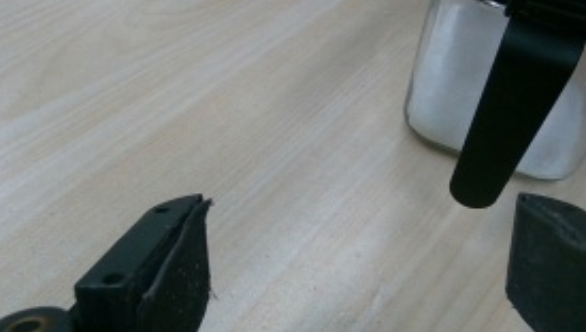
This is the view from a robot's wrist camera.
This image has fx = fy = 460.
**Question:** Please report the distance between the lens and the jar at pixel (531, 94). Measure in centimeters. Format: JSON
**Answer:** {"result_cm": 11.4}

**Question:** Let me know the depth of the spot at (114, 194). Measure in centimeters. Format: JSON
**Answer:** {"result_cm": 17.6}

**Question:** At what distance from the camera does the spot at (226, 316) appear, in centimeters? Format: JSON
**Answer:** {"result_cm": 14.6}

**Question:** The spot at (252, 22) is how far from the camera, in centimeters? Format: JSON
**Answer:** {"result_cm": 24.4}

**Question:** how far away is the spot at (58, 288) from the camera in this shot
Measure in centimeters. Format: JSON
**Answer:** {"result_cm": 15.3}

